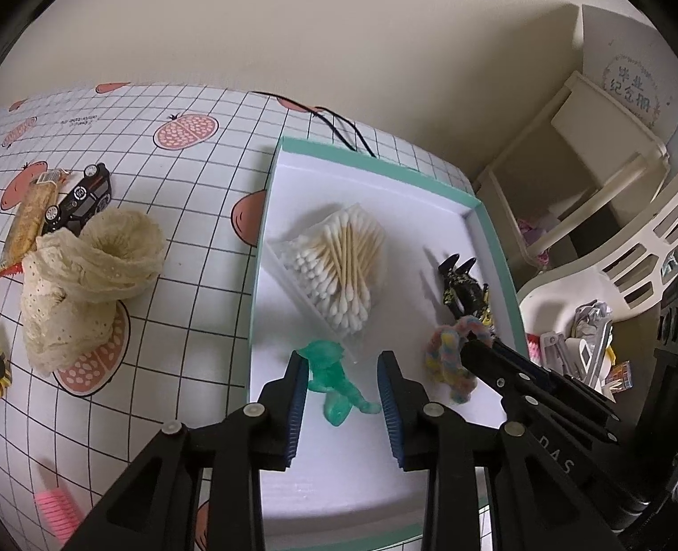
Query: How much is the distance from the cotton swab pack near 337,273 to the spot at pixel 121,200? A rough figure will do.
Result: 7 in
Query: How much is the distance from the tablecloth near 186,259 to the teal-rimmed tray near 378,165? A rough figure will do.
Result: 7 in
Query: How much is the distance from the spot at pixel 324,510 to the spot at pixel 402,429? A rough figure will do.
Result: 4 in
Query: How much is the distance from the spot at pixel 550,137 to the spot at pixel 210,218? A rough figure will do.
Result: 21 in
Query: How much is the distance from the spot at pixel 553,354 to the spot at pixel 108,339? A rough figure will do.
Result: 18 in
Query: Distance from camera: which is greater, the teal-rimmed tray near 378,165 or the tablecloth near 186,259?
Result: the teal-rimmed tray
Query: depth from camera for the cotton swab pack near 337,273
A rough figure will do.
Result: 7 in
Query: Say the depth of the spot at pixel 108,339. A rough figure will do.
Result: 5 in
